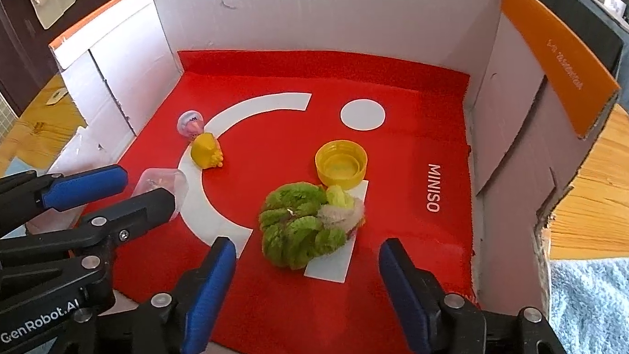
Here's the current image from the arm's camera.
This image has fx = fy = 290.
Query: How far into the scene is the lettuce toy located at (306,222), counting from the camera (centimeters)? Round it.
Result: 13 cm
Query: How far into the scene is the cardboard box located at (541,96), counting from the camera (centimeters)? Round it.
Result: 9 cm
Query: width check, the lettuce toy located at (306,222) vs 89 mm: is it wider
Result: no
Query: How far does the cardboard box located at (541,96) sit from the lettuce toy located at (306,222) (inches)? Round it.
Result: 5 in
